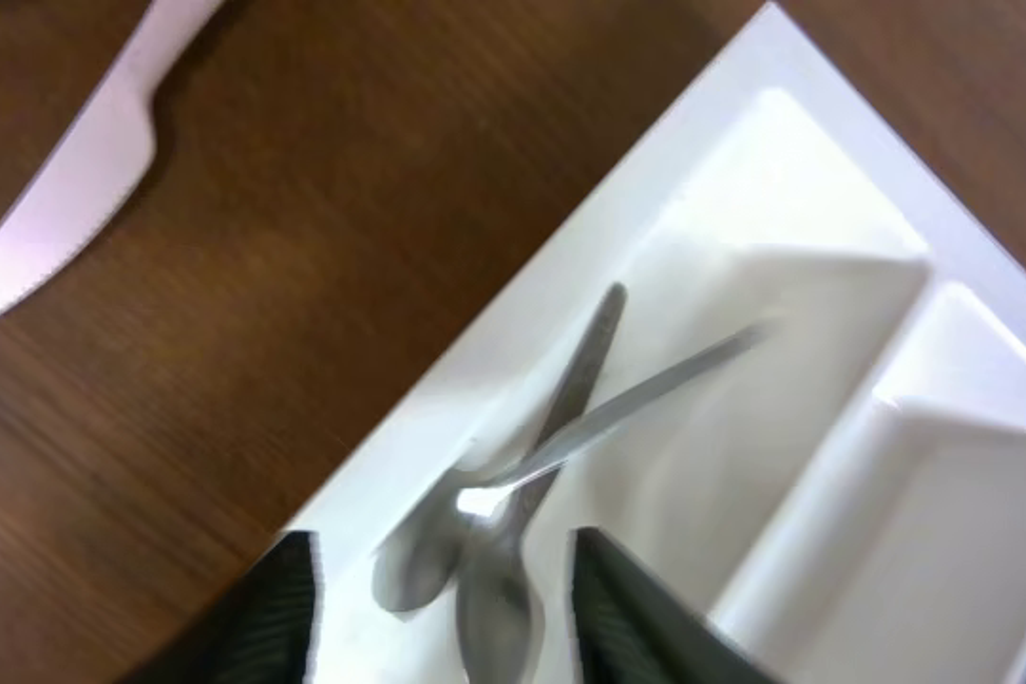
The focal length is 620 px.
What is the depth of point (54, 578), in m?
0.16
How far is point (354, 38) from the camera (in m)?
0.21
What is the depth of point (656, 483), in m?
0.20
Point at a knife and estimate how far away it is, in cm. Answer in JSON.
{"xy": [80, 187], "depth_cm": 17.8}
